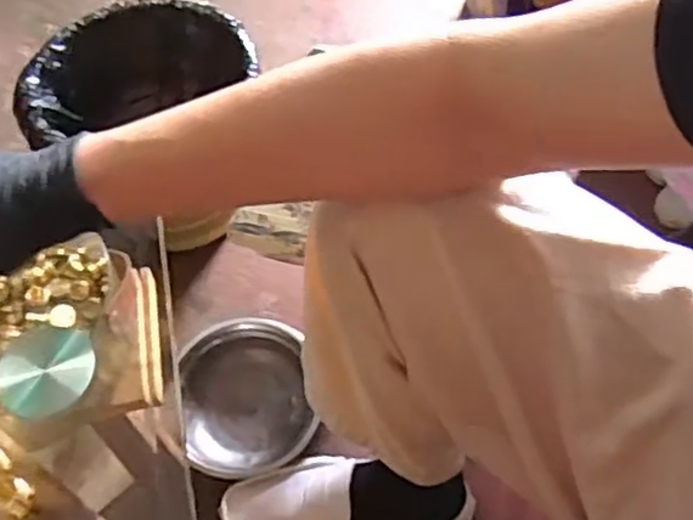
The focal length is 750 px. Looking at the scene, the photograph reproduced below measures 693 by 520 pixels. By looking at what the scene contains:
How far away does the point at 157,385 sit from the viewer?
0.717 meters

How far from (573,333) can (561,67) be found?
173 mm

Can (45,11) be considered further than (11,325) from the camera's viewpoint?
Yes

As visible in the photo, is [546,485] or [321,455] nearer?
[546,485]

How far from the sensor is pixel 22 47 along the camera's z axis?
1270 mm

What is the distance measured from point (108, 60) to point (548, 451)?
2.470 ft

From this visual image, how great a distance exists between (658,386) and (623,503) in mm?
84

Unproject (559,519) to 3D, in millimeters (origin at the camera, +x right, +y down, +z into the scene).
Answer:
(144, 174, 511)

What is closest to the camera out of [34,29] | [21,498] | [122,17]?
[21,498]

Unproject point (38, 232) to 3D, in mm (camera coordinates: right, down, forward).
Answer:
(-177, -17, 438)

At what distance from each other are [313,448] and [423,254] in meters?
0.495

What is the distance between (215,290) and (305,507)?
35.1cm

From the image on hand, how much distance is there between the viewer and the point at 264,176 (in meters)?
0.423

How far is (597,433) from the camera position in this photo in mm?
474

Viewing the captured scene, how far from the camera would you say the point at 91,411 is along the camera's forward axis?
2.275ft

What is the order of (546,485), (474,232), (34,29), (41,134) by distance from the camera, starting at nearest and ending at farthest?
(474,232)
(546,485)
(41,134)
(34,29)

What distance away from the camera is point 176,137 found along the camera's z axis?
411 millimetres

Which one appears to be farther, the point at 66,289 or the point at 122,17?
the point at 122,17

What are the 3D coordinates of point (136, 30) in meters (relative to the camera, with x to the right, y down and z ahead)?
(-0.270, -0.296, 0.955)

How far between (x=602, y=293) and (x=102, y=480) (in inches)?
24.93

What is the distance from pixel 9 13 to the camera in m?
1.266

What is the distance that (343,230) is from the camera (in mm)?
456

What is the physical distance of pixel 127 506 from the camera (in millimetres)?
857
